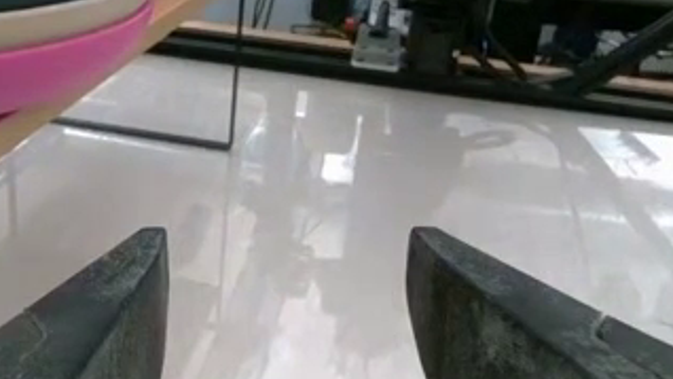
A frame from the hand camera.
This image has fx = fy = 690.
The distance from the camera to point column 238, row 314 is 38 centimetres.
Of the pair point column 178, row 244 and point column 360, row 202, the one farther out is point column 360, row 202.
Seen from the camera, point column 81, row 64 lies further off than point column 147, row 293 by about 12 centimetres.
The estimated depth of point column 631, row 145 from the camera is 69 centimetres.
